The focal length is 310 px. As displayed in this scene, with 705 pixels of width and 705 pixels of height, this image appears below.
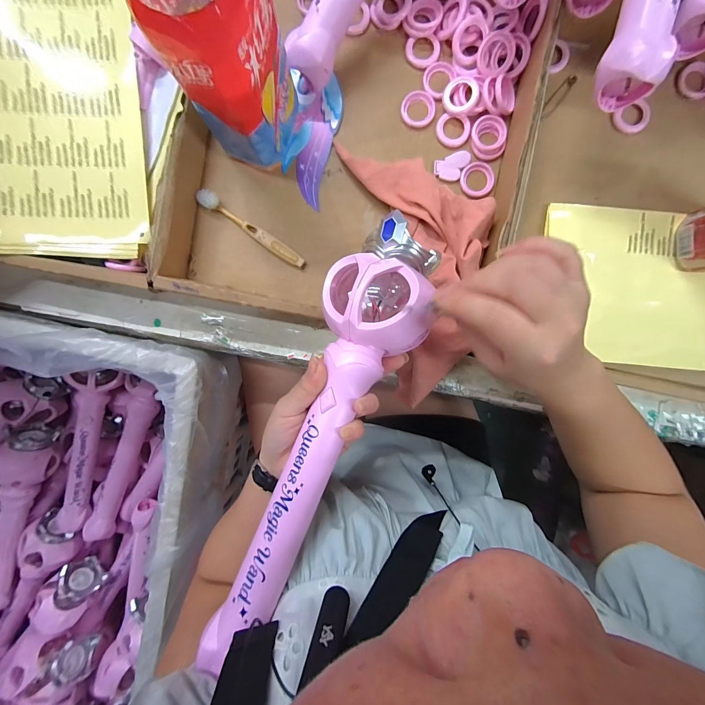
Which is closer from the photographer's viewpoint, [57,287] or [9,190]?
[9,190]

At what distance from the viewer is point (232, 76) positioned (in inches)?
9.05

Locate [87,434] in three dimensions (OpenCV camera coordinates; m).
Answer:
(-0.476, 0.148, 0.557)

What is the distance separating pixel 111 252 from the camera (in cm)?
32.4

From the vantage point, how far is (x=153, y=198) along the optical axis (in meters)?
0.315

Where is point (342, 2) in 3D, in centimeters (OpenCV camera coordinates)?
(-0.9, -32.6, 28.9)

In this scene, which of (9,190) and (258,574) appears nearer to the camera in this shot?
(258,574)

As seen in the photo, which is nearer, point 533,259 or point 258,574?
point 533,259

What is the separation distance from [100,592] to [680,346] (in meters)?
0.996

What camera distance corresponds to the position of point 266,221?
35.4cm

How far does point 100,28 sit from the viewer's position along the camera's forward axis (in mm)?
302

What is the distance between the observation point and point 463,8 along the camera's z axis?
31.5cm

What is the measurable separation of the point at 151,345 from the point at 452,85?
436 mm

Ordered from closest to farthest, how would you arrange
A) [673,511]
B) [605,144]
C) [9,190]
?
[673,511] < [9,190] < [605,144]

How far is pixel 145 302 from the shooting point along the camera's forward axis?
37.2cm

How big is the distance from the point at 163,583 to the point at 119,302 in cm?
34.5

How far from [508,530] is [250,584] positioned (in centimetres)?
20.5

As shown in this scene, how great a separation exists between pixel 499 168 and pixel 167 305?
41.8 centimetres

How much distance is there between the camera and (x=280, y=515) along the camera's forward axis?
0.233 metres

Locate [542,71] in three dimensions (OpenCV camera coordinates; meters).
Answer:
(0.183, -0.270, 0.297)

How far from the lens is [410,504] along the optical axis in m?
0.347

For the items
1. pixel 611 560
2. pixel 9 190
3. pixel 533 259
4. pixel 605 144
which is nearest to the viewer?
pixel 533 259

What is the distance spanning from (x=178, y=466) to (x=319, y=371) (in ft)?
0.792
